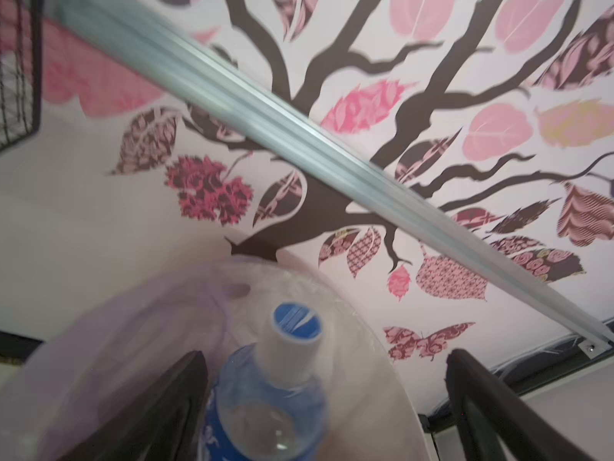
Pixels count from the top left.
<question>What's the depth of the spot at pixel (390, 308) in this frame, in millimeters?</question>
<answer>425 mm.</answer>
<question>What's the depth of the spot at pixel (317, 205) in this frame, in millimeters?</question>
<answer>289 mm.</answer>
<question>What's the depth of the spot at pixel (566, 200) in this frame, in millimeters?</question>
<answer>285 mm.</answer>
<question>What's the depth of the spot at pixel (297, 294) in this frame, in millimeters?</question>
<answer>281 mm.</answer>
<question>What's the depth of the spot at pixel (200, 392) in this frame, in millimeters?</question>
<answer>98 mm.</answer>
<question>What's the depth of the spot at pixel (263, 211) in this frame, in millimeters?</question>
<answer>292 mm.</answer>
